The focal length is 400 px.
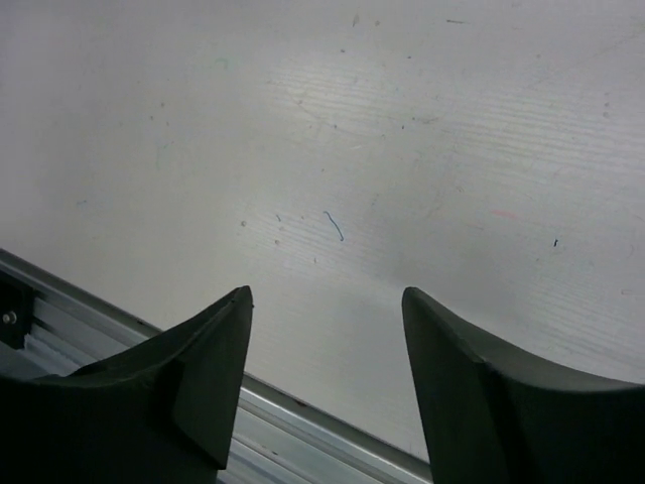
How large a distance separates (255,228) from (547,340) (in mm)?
208

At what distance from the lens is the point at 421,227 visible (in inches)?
9.87

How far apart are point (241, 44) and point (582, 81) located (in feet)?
0.733

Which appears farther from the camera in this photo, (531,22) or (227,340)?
(531,22)

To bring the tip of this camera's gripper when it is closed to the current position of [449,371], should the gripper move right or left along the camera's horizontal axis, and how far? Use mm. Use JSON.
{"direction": "right", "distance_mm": 30}

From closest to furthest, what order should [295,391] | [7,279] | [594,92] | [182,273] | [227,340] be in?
[227,340], [594,92], [295,391], [182,273], [7,279]

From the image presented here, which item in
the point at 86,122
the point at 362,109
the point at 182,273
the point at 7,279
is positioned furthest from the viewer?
the point at 7,279

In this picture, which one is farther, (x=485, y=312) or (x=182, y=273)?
(x=182, y=273)

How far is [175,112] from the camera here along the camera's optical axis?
31.8 centimetres

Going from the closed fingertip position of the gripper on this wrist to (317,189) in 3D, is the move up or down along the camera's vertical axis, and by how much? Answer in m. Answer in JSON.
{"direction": "up", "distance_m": 0.059}

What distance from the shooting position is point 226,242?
1.019ft

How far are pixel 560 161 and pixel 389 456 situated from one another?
0.219 m

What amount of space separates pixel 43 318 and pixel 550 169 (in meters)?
0.476

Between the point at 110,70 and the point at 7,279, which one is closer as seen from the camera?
the point at 110,70

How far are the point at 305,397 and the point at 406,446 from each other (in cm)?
7.9

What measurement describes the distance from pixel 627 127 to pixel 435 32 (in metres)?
0.118

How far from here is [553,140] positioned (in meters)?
0.218

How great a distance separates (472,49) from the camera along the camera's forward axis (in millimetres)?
230

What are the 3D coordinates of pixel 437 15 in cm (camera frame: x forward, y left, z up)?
(23.5, -6.4, 13.9)

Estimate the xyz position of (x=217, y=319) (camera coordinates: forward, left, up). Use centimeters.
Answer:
(10.8, 3.1, -1.9)

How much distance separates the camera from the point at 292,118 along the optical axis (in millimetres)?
278

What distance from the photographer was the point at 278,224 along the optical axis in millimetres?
291

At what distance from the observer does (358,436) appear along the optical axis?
283 millimetres

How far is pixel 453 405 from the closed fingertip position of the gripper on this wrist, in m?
0.068

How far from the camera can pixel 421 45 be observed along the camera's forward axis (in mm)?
240

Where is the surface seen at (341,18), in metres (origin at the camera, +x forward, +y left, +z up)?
(0.258, -0.007, 0.151)

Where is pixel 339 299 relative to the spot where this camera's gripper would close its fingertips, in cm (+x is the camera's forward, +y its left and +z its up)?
(12.9, -0.7, -1.8)
